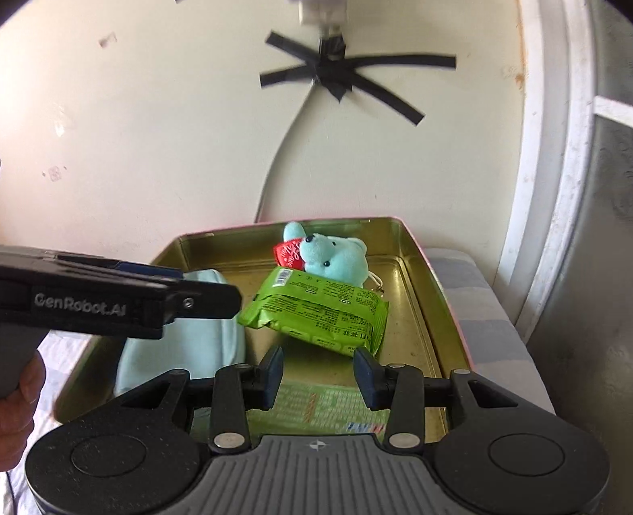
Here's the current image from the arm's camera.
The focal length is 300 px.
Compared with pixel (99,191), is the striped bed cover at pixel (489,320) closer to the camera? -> yes
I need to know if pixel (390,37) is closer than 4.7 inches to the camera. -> no
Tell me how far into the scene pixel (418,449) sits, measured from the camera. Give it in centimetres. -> 5 centimetres
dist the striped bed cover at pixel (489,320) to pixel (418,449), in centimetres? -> 28 centimetres
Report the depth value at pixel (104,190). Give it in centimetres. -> 38 centimetres
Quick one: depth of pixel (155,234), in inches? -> 17 inches
